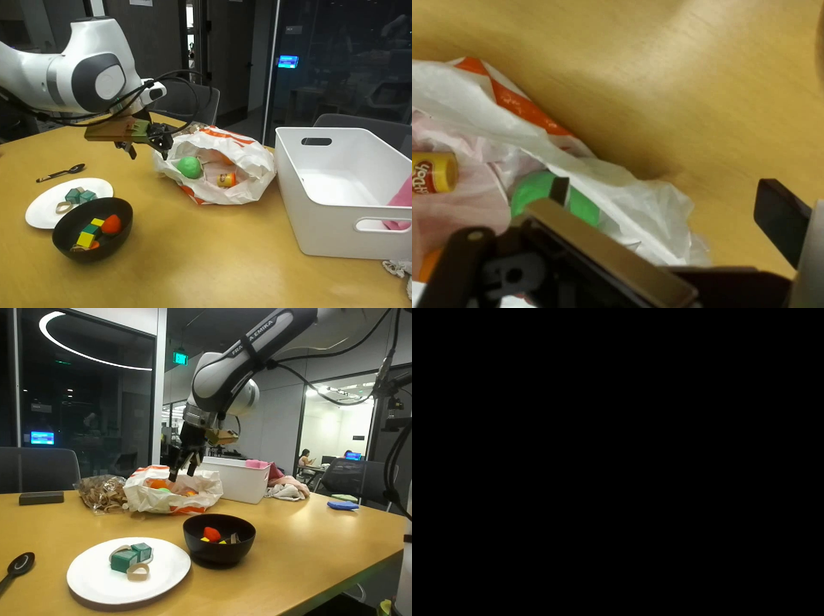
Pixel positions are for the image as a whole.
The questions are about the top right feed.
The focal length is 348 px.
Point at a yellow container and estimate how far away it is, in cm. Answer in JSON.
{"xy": [421, 178], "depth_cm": 31.4}
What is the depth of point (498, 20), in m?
0.27
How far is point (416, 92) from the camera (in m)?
0.25
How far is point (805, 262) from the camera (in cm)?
8.9
